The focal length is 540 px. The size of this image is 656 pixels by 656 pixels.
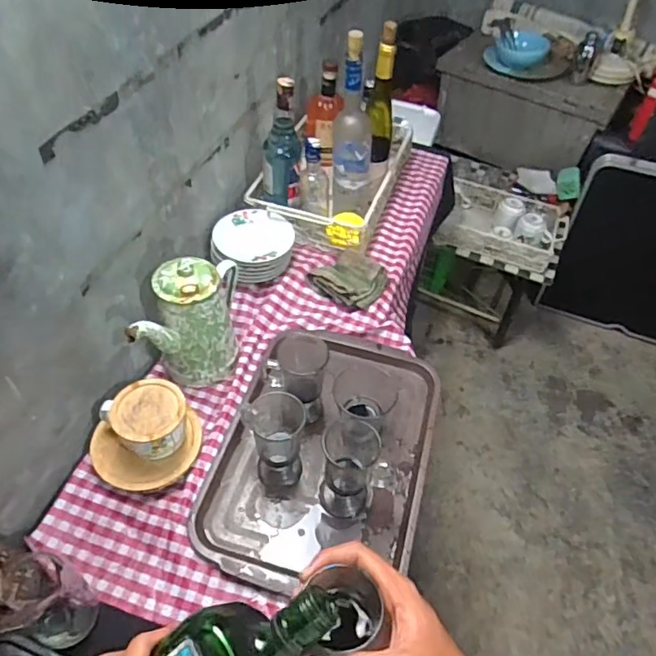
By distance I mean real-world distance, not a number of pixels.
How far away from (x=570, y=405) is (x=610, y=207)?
0.733m

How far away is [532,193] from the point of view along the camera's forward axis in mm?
1784

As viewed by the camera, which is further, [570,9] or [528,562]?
[570,9]

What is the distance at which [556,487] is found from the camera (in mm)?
1640

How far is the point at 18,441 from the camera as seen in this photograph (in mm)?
703

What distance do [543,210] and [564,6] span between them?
2.787 feet

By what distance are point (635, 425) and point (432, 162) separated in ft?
3.778

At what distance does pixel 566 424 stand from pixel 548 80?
1162 millimetres

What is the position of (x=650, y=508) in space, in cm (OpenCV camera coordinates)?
(96.2, 53.8, 161.6)

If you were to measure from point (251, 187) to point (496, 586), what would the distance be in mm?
1196

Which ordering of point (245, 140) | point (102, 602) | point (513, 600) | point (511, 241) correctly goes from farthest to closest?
1. point (511, 241)
2. point (513, 600)
3. point (245, 140)
4. point (102, 602)

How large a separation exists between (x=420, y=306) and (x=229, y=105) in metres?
1.330

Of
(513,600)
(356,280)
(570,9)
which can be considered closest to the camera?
(356,280)

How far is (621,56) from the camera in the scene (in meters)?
1.799

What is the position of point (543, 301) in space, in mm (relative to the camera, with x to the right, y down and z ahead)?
(891, -108, 2243)

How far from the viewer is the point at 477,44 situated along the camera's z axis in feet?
6.374

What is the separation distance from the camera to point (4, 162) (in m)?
0.556

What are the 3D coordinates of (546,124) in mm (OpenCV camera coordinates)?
(751, -698, 1864)

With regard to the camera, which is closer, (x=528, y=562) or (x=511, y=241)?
(x=528, y=562)

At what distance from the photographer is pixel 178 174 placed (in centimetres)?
89.2

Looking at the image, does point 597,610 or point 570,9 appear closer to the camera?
point 597,610

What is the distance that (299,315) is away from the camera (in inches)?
39.78

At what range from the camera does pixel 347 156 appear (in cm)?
106.2
